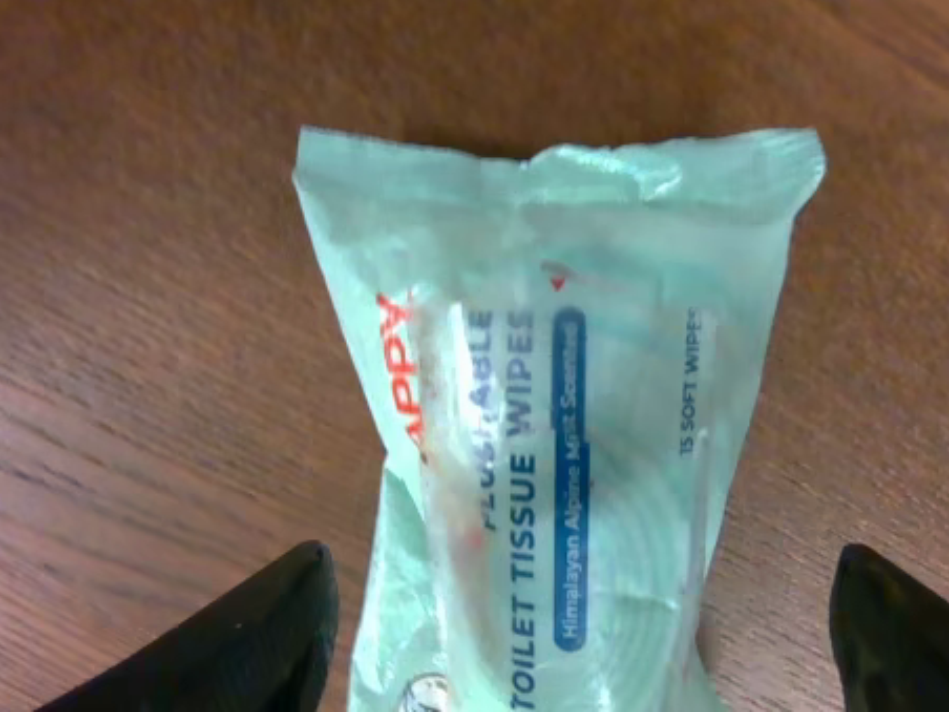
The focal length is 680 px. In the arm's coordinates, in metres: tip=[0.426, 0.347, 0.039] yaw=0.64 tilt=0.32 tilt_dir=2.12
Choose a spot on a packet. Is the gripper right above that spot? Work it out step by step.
Packet: pixel (574, 494)
Spot straight below the gripper: (574, 582)
Gap right in the picture ~ -0.001 m
Gap up in the picture ~ 0.014 m
Picture right, in the arm's axes = (cos(yaw), sin(yaw)) = (cos(0.64), sin(0.64)) = (0.802, 0.597)
Picture up, in the arm's axes = (-sin(yaw), cos(yaw)) = (-0.597, 0.802)
Move = gap right * picture right + gap up * picture up = -0.001 * (0.802, 0.597) + 0.014 * (-0.597, 0.802) = (-0.009, 0.011) m
Goal = tip + move = (0.426, 0.347) + (-0.009, 0.011) = (0.417, 0.358) m
Length of the move = sqrt((-0.009)**2 + 0.011**2) = 0.014 m
Lined up (within 0.02 m)? 0.014 < 0.02, so yes
